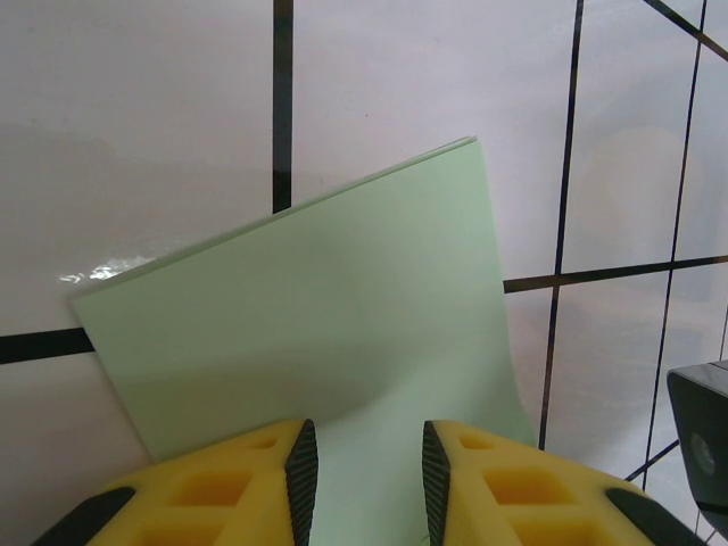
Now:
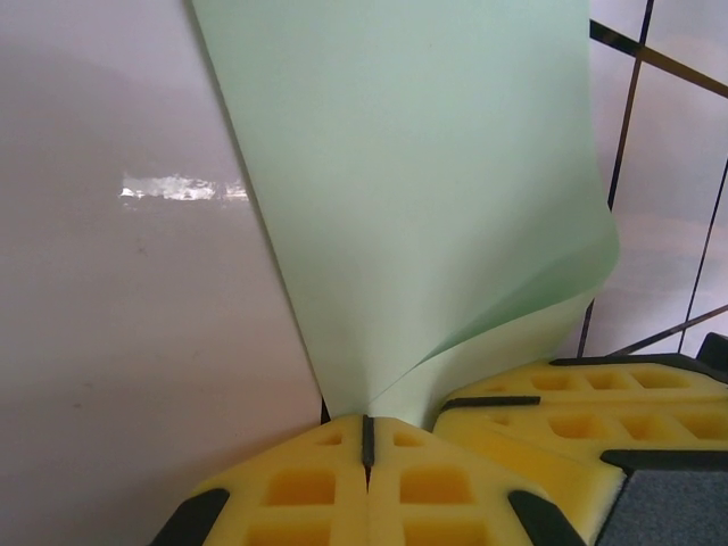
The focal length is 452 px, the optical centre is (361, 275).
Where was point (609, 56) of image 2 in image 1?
[526, 297]
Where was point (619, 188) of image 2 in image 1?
[553, 388]
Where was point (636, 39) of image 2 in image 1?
[551, 273]
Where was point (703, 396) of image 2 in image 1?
out of view
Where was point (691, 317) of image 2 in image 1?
[650, 457]
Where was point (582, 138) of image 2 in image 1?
[509, 367]
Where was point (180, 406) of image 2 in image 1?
out of view
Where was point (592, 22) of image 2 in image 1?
[505, 282]
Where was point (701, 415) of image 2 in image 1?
out of view
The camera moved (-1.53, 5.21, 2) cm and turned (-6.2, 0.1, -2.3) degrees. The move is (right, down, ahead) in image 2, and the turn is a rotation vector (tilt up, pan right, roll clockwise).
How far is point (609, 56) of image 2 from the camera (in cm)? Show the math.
Match in image 1: (526, 297)
Lens distortion: small
With the camera's turn undone = (526, 297) rotated by (6.2, -0.1, 2.3) degrees = (525, 255)
Shift in y = 255 − 56 = 199 px
Pixels from centre = 255 − 275 = -20 px
Depth = (focal length × move down − pixels from centre × move ahead) / shift = (452 × 5.21 − (-20) × 2) / 199 = (2354.92 − (-40)) / 199 = 2394.92 / 199 = 12.0 cm
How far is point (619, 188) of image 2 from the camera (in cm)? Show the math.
Match in image 1: (553, 388)
Lens distortion: small
With the camera's turn undone = (553, 388) rotated by (6.2, -0.1, 2.3) degrees = (544, 345)
Shift in y = 345 − 188 = 157 px
Pixels from centre = 345 − 275 = 70 px
Depth = (focal length × move down − pixels from centre × move ahead) / shift = (452 × 5.21 − 70 × 2) / 157 = (2354.92 − 140) / 157 = 2214.92 / 157 = 14.1 cm
